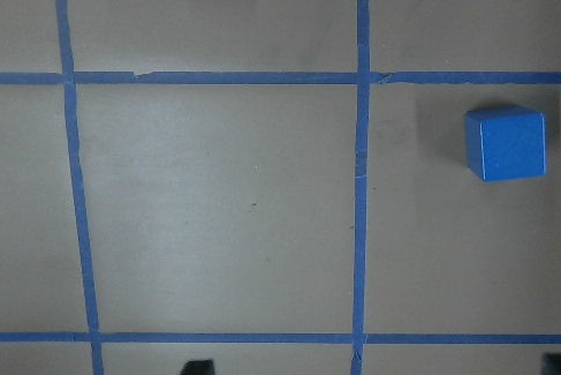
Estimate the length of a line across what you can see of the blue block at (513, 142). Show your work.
Physical size ≈ 6.2 cm
Edge pixels: (466, 146), (545, 140)
Apparent size = √((545 − 466)² + (146 − 140)²) = 79 px
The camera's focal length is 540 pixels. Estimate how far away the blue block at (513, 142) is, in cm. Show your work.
Depth = focal length × physical size / apparent size = 540 × 6.2 / 79 = 42.4 cm
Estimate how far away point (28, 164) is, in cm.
46.4
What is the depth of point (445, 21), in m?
0.437
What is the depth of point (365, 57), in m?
0.443
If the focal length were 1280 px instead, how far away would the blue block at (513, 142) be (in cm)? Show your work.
Depth = focal length × physical size / apparent size = 1280 × 6.2 / 79 = 100.5 cm
